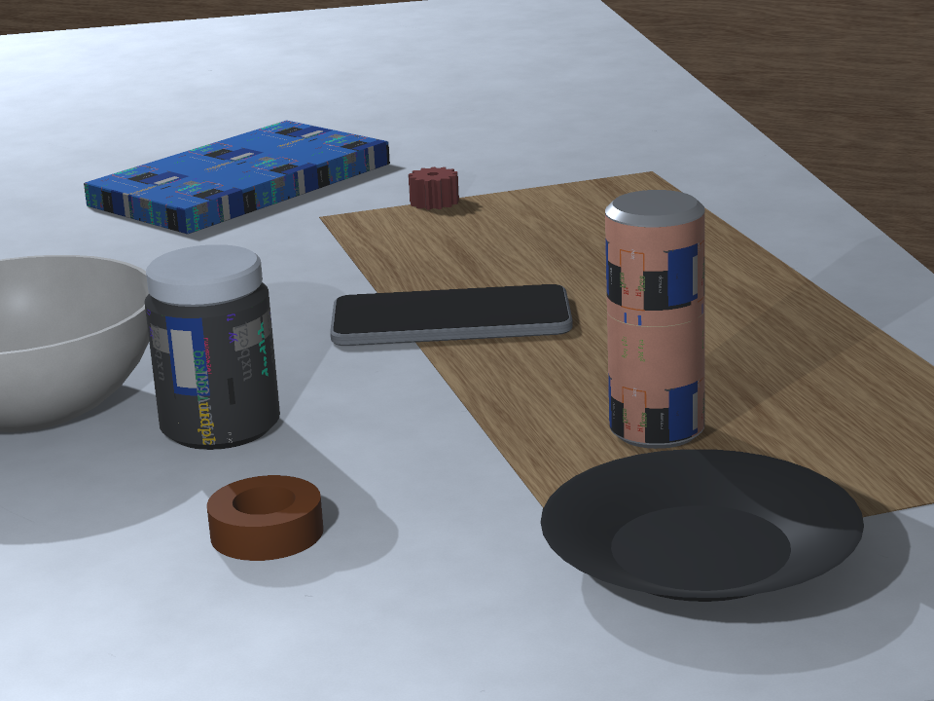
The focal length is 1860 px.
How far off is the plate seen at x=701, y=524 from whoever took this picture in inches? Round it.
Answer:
37
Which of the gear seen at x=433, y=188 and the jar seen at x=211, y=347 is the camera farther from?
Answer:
gear
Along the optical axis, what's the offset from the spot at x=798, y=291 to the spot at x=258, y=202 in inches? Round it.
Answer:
9
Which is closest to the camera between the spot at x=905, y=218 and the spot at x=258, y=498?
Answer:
spot at x=258, y=498
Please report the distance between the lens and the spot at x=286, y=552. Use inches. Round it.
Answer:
36
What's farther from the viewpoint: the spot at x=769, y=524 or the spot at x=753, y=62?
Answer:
spot at x=753, y=62
